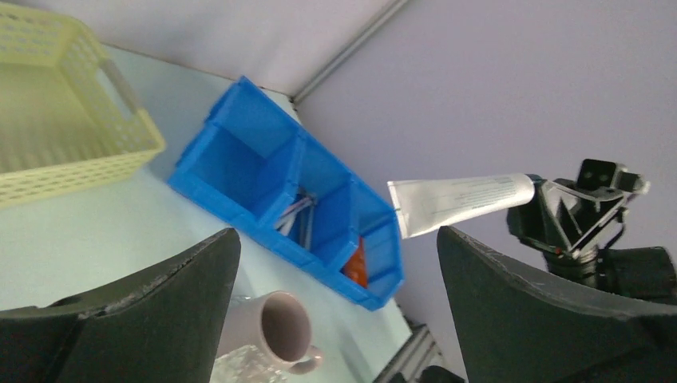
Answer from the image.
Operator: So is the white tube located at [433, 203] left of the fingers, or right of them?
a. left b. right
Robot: b
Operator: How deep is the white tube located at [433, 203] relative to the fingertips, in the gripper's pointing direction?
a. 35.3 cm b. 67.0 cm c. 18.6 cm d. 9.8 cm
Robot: d
